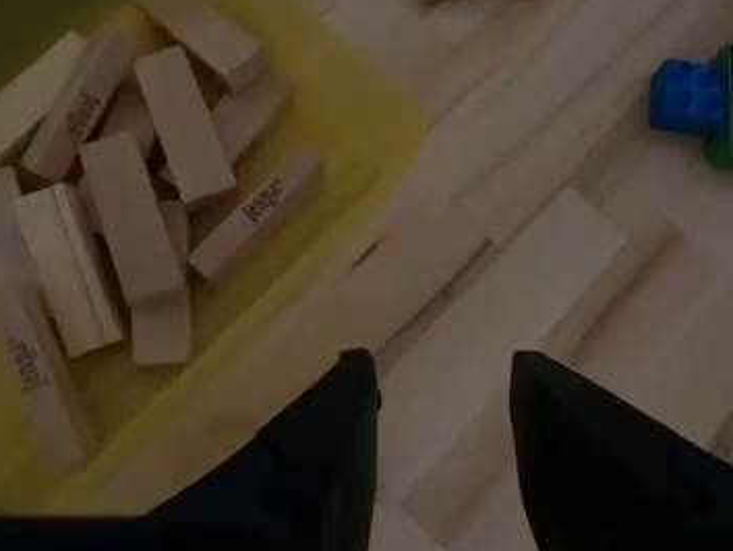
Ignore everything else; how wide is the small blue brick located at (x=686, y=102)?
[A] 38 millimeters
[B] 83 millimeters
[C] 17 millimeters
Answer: A
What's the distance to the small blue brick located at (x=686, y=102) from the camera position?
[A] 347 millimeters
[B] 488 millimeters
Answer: A
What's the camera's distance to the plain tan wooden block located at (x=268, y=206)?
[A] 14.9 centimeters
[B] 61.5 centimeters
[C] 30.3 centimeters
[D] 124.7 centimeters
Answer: C
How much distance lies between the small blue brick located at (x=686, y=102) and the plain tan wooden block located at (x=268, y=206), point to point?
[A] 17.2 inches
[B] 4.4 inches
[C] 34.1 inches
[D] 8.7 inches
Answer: D
